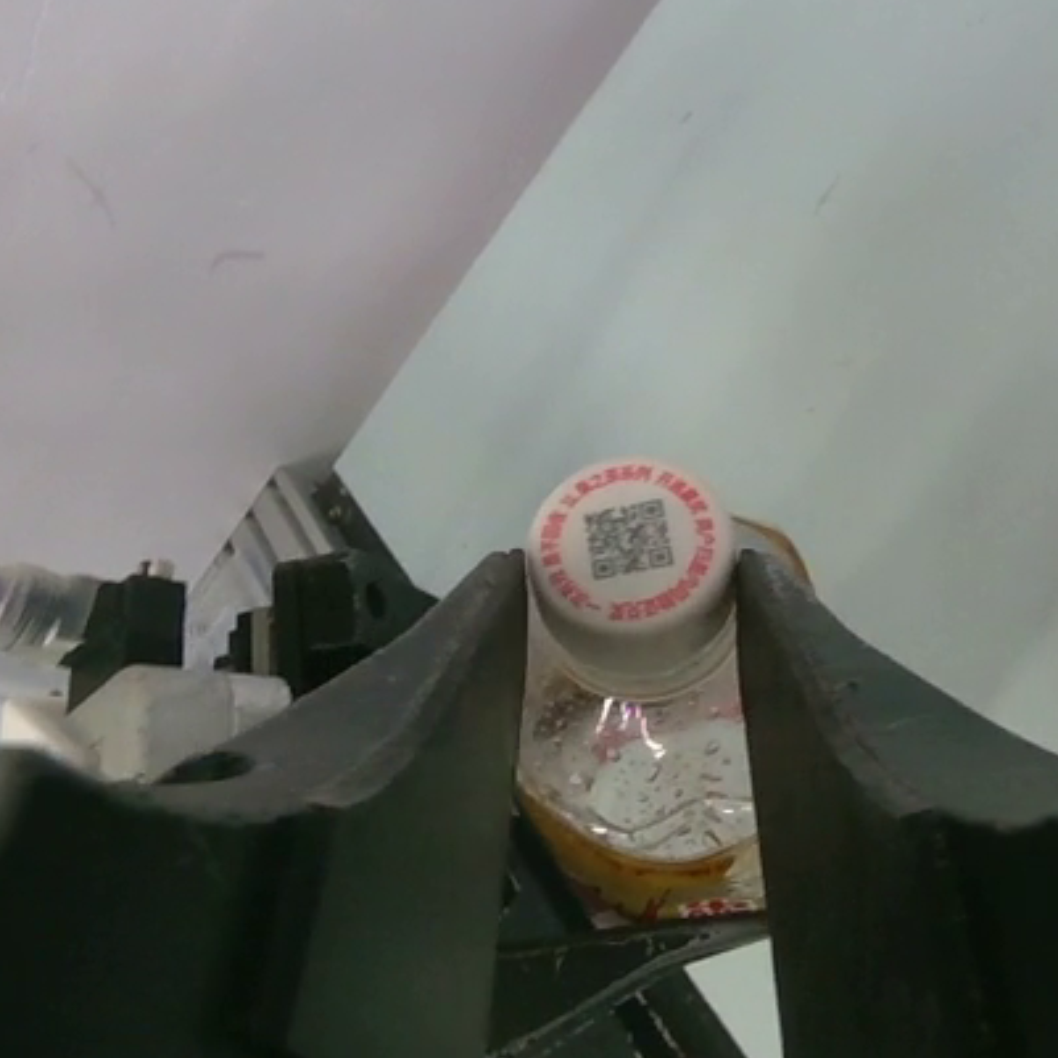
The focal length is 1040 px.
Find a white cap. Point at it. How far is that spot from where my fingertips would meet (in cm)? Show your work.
Where the fingertips would meet: at (628, 577), depth ~ 14.9 cm
White cap: at (634, 539), depth ~ 14.4 cm
Forward = object depth - fingertip depth = 14.4 - 14.9 = -0.5 cm
Right of the fingertips ~ 0.1 cm
Down from the fingertips ~ -0.6 cm
Distance = sqrt(forward**2 + right**2 + down**2) = sqrt((-0.5)**2 + 0.1**2 + (-0.6)**2) = 0.8 cm
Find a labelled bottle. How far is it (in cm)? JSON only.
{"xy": [634, 742], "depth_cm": 16.8}
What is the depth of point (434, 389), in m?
0.687
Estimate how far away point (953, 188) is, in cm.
48.2
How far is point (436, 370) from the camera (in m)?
0.692
